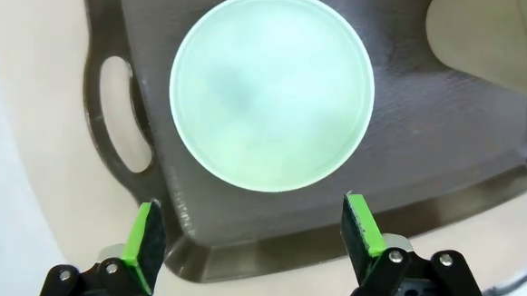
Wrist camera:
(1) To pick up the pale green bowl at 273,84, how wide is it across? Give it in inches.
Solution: 4.5
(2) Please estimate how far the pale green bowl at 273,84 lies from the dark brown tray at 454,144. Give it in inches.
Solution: 6.7
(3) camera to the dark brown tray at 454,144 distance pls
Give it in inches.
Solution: 10.1
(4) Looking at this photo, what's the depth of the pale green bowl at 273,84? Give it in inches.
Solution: 8.1
